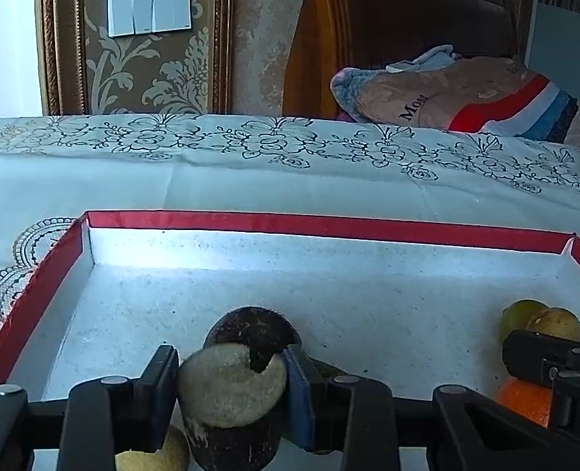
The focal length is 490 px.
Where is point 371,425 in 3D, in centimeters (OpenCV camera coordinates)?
(1.5, 3.4, 8.3)

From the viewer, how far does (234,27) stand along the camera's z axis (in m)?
1.009

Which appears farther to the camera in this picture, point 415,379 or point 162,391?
point 415,379

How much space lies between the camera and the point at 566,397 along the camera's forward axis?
0.365 feet

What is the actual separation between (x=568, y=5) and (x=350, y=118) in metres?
2.884

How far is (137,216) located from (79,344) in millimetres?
80

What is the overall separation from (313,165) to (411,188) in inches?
3.52

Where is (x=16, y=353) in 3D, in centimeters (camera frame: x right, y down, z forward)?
(-11.1, 4.9, 17.4)

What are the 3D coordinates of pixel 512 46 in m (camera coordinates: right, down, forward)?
(1.226, -1.006, 2.295)

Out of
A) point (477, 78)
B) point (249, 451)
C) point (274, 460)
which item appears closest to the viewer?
point (249, 451)

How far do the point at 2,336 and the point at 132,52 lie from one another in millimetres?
738

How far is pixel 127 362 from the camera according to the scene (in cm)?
20.7

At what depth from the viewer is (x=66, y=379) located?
19.2cm

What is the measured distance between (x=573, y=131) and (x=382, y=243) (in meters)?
1.718

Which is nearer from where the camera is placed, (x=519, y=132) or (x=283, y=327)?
(x=283, y=327)

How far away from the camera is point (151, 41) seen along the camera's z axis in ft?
2.648

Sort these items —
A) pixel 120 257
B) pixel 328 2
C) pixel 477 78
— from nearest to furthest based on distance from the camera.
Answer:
pixel 120 257, pixel 328 2, pixel 477 78

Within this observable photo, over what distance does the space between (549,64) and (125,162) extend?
3552mm

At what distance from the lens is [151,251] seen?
0.266 m

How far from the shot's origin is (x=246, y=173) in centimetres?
39.8

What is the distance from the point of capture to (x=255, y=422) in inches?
5.03

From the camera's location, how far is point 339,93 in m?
1.079
